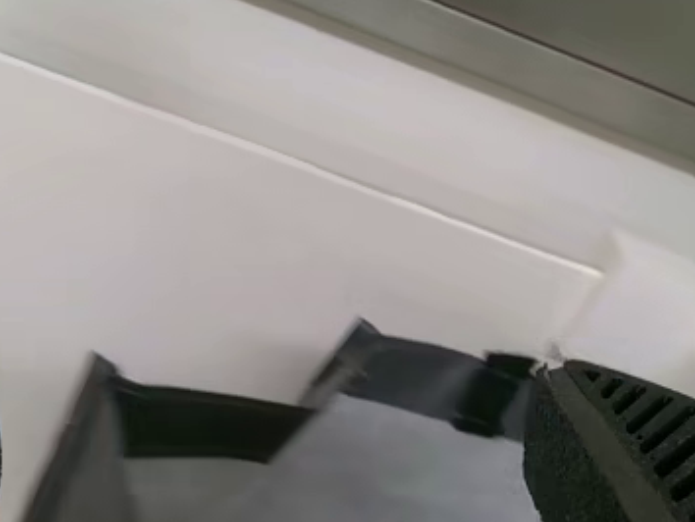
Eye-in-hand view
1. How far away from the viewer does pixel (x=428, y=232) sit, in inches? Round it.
15 inches
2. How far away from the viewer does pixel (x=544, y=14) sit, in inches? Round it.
19 inches
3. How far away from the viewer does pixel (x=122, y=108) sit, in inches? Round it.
14 inches
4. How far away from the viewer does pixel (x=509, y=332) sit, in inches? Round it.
16 inches
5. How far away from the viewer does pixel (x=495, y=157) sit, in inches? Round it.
21 inches
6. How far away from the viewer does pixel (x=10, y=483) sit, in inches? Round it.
20 inches
